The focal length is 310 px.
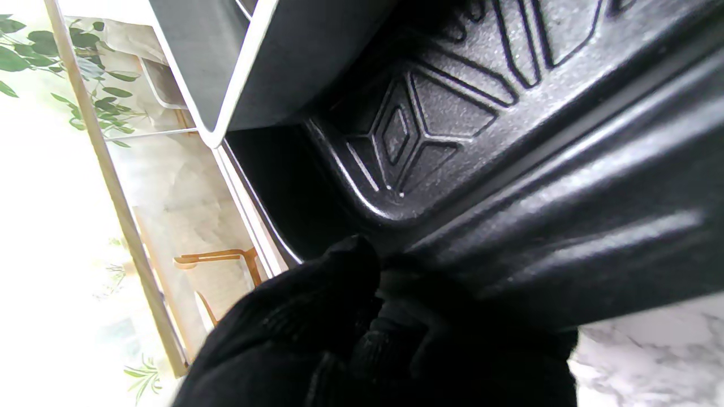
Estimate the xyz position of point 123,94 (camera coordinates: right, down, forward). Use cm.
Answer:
(-59.3, -31.2, 78.2)

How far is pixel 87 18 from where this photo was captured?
31.76 inches

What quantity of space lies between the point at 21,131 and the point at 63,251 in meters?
0.28

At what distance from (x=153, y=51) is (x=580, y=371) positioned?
115.1cm

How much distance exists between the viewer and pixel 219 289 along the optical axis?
71.1 centimetres

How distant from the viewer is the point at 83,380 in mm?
528

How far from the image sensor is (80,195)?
0.64 metres

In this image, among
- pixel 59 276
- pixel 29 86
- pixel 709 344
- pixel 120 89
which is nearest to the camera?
pixel 709 344

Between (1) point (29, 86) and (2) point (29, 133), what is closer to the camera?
(2) point (29, 133)

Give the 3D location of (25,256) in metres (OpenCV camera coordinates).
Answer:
(-0.600, 0.073, 0.551)

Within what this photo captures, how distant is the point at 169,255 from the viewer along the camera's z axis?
683mm

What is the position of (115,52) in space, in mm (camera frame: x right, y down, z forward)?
(-643, -439, 818)

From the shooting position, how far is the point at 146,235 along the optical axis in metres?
0.67

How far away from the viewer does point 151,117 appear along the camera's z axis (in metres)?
0.80

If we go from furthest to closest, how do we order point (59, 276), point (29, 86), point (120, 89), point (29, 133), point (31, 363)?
point (120, 89) > point (29, 86) > point (29, 133) > point (59, 276) > point (31, 363)

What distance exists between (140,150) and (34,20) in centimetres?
41.6

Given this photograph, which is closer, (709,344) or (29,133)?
(709,344)

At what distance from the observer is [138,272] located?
193 mm

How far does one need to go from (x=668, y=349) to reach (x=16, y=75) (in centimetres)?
110.6

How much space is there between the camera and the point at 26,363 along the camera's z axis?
498 mm

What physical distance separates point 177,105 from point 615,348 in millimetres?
1004

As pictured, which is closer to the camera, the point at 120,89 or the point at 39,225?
the point at 39,225

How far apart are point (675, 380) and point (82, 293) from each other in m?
0.80
